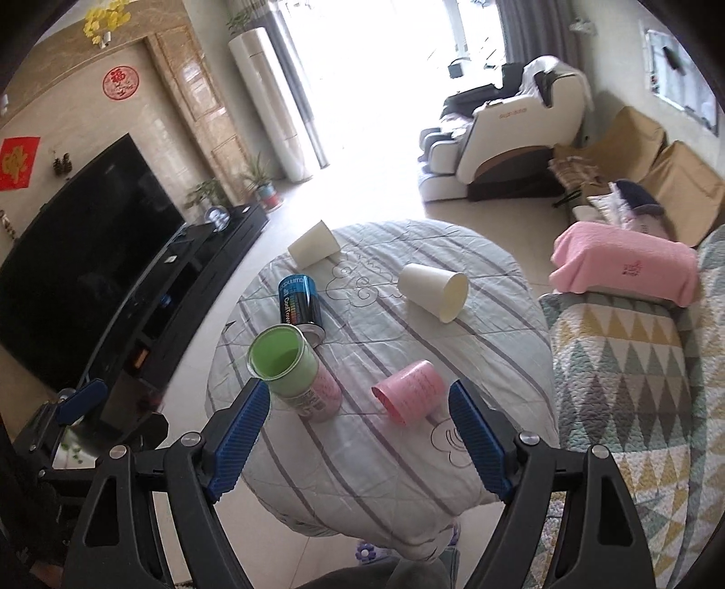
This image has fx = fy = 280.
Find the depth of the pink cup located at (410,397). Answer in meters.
about 0.286 meters

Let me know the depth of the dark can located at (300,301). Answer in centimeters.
about 41.3 centimeters

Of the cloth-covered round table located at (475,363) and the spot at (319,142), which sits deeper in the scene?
the spot at (319,142)

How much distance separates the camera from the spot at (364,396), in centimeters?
about 35.7 centimeters

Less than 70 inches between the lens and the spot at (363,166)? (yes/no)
no

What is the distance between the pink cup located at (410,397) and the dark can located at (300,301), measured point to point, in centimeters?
about 21.7 centimeters

